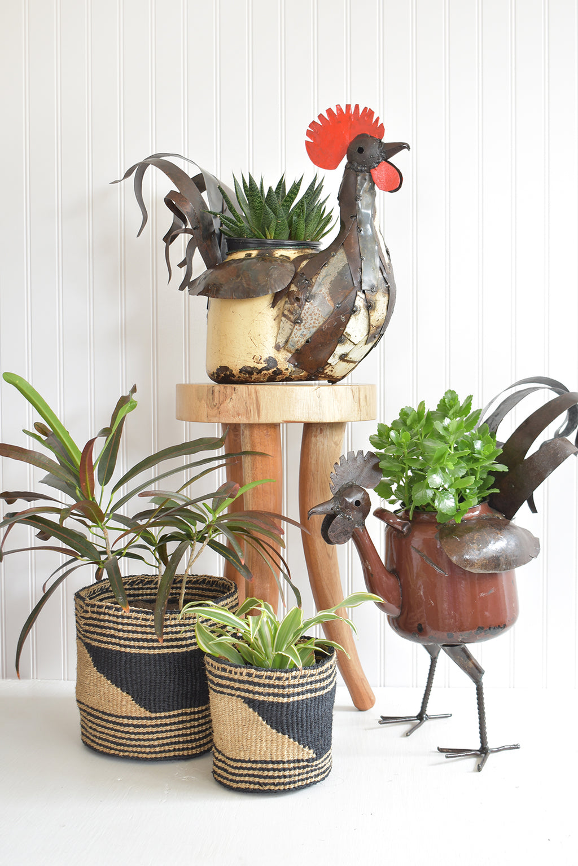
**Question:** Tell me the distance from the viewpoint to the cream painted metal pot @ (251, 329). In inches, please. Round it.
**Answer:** The camera is 58 inches from the cream painted metal pot @ (251, 329).

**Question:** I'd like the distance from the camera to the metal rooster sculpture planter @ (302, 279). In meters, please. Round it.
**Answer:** The camera is 1.45 meters from the metal rooster sculpture planter @ (302, 279).

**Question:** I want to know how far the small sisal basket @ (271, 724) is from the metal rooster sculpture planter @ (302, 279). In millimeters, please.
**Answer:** 581 millimeters or so.

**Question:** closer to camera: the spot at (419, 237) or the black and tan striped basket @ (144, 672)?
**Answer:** That's the black and tan striped basket @ (144, 672).

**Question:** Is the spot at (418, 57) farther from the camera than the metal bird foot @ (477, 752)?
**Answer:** Yes.

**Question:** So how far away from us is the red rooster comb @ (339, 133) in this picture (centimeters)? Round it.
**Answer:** Roughly 147 centimeters from the viewpoint.

